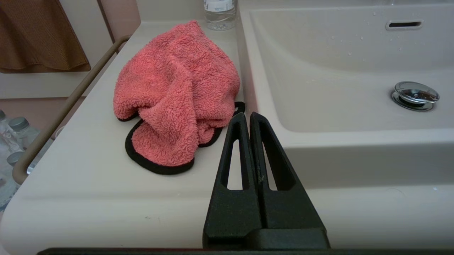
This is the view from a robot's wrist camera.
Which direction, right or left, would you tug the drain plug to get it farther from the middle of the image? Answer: right
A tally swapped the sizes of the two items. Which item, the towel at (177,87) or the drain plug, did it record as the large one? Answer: the drain plug
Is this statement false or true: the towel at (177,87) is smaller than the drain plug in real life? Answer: false
